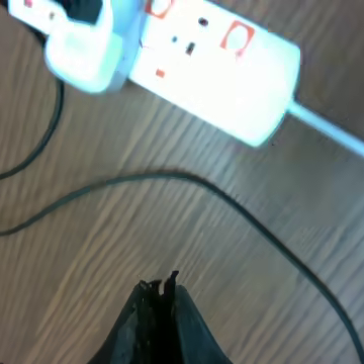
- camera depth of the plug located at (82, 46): 7.4 inches
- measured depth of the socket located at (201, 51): 8.1 inches
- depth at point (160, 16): 8.1 inches
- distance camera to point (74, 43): 7.5 inches
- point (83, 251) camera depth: 11.9 inches
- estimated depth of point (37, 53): 10.2 inches
